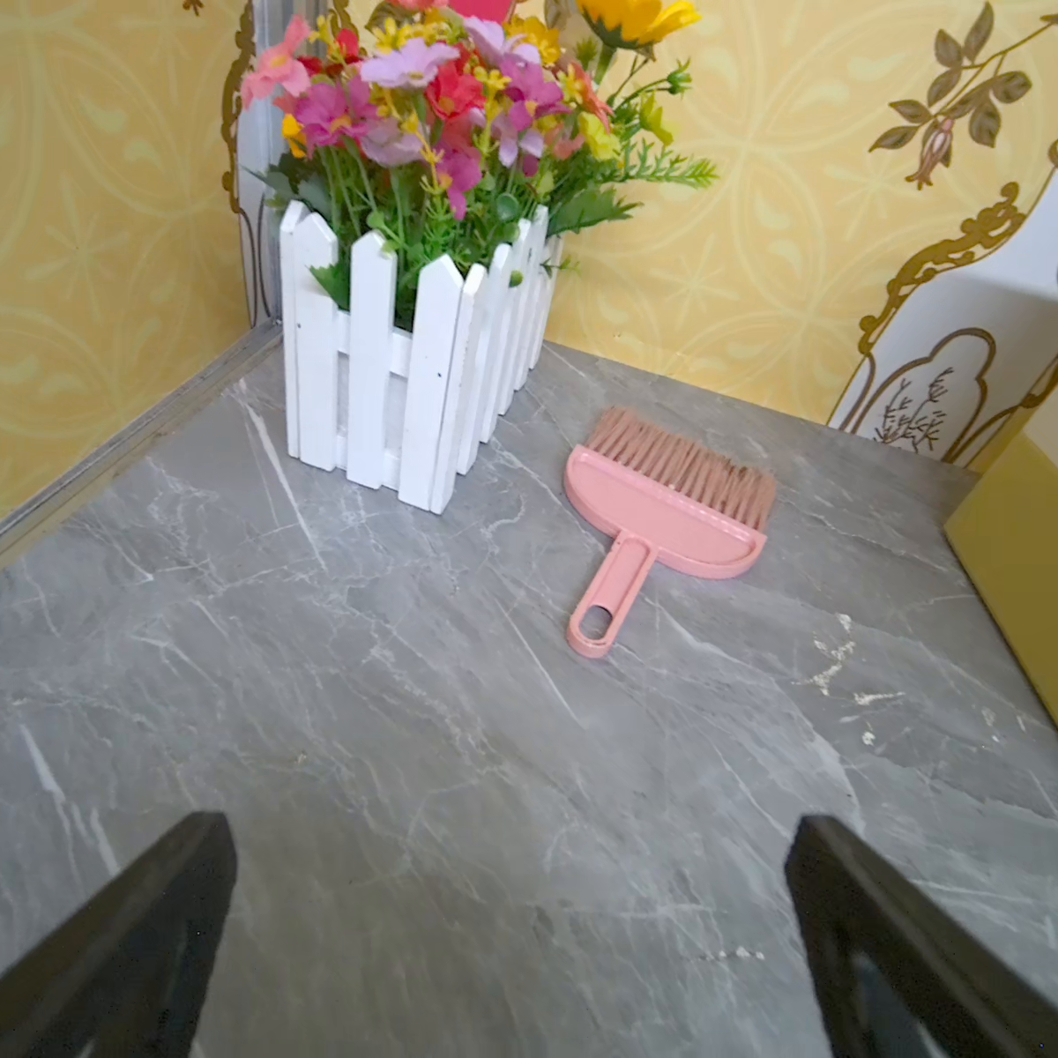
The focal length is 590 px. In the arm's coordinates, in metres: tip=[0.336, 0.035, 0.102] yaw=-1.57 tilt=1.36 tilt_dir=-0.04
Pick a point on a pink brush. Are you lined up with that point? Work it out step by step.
Pink brush: at (681, 509)
Spot straight below the gripper: (431, 1024)
Offset right in the picture ≈ 0.125 m
Offset up in the picture ≈ 0.227 m
Picture right, in the arm's axes = (cos(yaw), sin(yaw)) = (cos(-1.57), sin(-1.57)) = (0.001, -1.000)
Picture up, in the arm's axes = (-sin(yaw), cos(yaw)) = (1.000, 0.001)
Move = offset right × picture right + offset up × picture up = 0.125 × (0.001, -1.000) + 0.227 × (1.000, 0.001) = (0.227, -0.125) m
New position = tip + move = (0.336, 0.035) + (0.227, -0.125) = (0.563, -0.090) m
Length of the move = √(0.227² + (-0.125)²) = 0.259 m
Lined up (within 0.02 m)? 0.259 ≥ 0.02, so no
